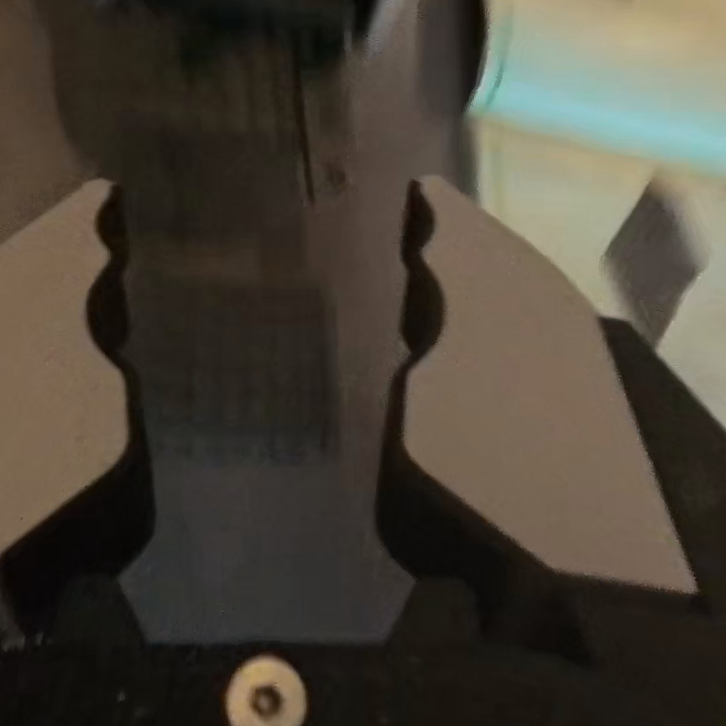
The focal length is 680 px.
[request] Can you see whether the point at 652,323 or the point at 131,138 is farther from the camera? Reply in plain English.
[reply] In this photo, of the point at 652,323 and the point at 131,138, the more distant one is the point at 652,323.
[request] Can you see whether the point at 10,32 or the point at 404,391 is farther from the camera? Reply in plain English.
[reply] In this photo, of the point at 10,32 and the point at 404,391, the more distant one is the point at 10,32.
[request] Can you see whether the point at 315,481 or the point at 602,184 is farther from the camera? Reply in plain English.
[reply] In this photo, of the point at 315,481 and the point at 602,184, the more distant one is the point at 602,184.
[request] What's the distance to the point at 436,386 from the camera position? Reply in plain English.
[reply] The distance from the camera to the point at 436,386 comes out to 8.5 cm.
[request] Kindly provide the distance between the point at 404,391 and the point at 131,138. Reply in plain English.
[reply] Taking depth into account, the point at 404,391 and the point at 131,138 are 9.8 cm apart.
